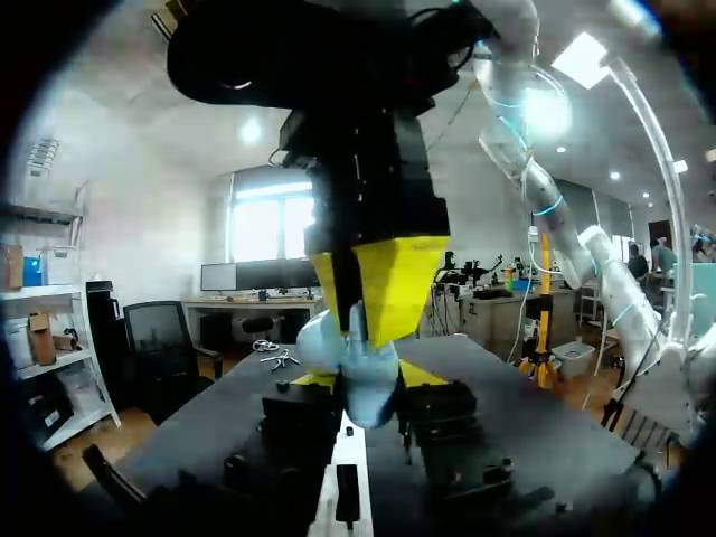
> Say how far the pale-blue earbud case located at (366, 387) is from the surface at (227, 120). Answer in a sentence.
They're about 2.70 m apart.
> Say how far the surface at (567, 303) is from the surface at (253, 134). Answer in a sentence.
They're about 3.53 m apart.
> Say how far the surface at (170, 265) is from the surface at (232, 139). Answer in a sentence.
They're about 1.59 m apart.
